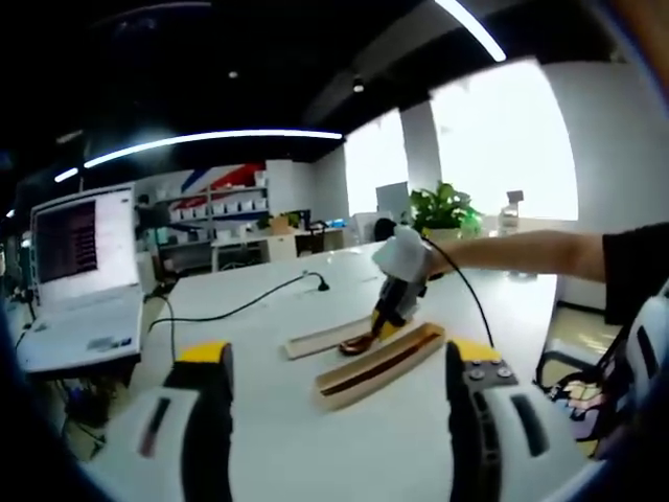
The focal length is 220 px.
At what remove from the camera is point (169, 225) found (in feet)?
12.288

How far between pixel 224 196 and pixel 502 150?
5.107m

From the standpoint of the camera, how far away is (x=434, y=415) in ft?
0.599

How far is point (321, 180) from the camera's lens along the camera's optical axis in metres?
5.214

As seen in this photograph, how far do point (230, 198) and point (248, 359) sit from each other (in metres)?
4.877

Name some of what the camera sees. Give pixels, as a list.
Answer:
- laptop screen (77, 238)

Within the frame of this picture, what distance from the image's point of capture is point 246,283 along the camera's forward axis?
774mm

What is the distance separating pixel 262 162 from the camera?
15.571ft

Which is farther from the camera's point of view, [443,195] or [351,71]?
[351,71]

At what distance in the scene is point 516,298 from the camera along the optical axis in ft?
1.374

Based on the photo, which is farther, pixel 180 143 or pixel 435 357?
pixel 180 143

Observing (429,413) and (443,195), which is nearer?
(429,413)

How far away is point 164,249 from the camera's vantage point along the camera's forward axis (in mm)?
3721

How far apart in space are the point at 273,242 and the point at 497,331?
2.834 m

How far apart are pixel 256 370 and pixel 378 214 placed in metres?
1.844

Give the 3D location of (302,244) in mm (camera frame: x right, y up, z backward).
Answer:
(-634, 54, -3598)

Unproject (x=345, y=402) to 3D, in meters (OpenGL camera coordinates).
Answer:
(0.006, -0.198, -0.230)

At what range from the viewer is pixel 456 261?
308mm
